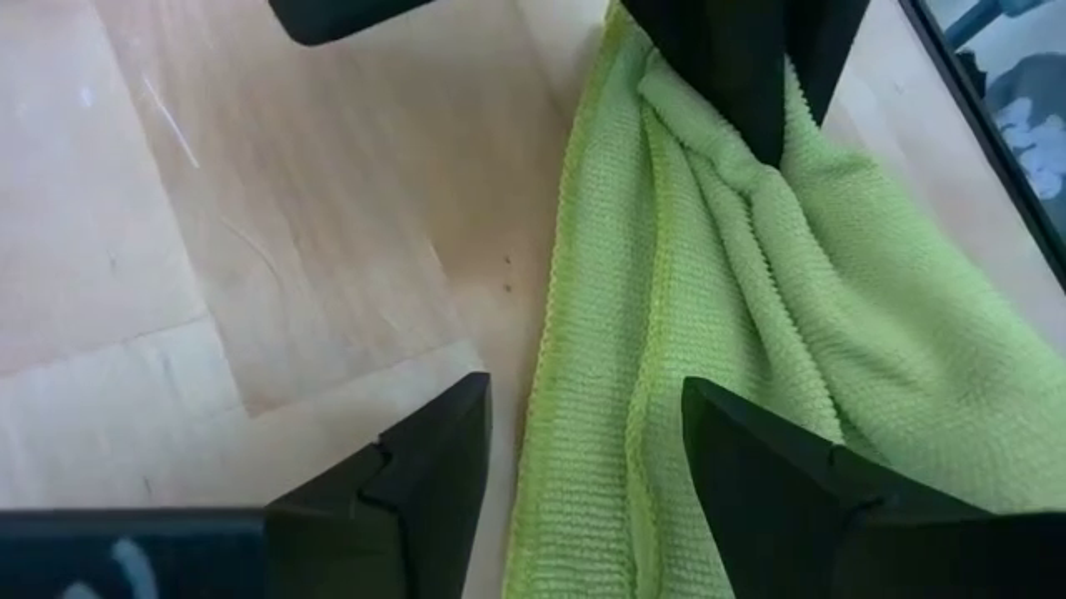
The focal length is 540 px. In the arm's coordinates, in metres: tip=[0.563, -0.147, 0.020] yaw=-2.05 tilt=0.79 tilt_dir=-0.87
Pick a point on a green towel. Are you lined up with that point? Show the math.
Green towel: pixel (768, 280)
Spot straight below the gripper: (575, 404)
Error right in the picture ≈ 0.046 m
Error up in the picture ≈ 0.031 m
Picture right, in the arm's axes = (cos(yaw), sin(yaw)) = (cos(-2.05), sin(-2.05)) = (-0.461, -0.887)
Picture up, in the arm's axes = (-sin(yaw), cos(yaw)) = (0.887, -0.461)
Move = error right × picture right + error up × picture up = 0.046 × (-0.461, -0.887) + 0.031 × (0.887, -0.461) = (0.006, -0.055) m
Target = tip + move = (0.563, -0.147) + (0.006, -0.055) = (0.569, -0.202) m
Distance to move = √(0.006² + (-0.055)²) = 0.055 m
Lined up (within 0.02 m)? 0.055 ≥ 0.02, so no
